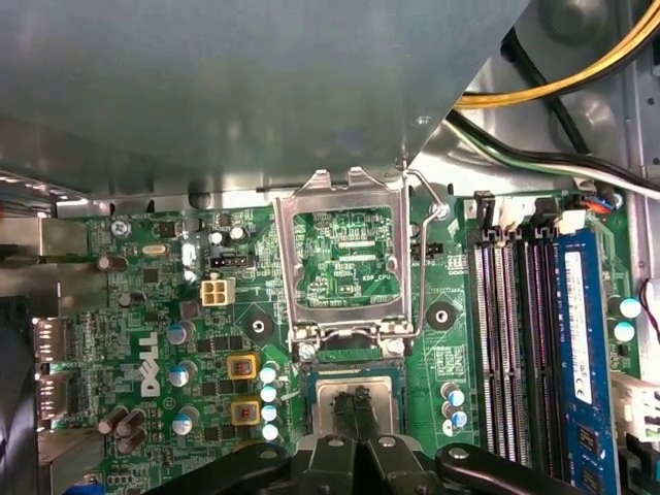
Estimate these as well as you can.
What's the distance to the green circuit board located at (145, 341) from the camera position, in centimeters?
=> approximately 16.9 cm
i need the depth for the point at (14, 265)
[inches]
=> approximately 5.6 in
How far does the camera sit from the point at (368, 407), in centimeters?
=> approximately 15.8 cm
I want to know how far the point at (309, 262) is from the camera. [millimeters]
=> approximately 170 mm
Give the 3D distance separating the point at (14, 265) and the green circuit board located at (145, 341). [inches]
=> approximately 2.2 in
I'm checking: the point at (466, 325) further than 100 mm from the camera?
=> yes
